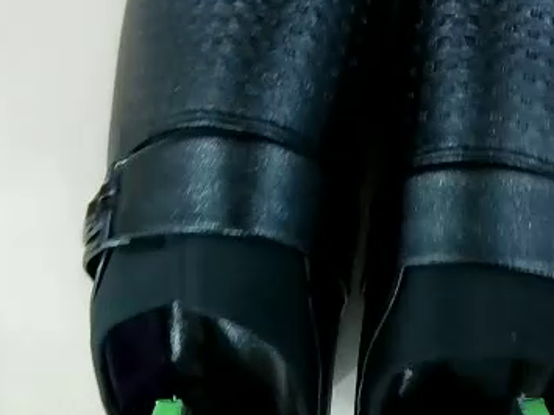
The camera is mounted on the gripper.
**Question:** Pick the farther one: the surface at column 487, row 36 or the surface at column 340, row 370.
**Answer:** surface at column 340, row 370

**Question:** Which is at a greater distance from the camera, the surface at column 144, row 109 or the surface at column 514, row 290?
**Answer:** surface at column 144, row 109

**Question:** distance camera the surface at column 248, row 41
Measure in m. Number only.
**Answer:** 0.130

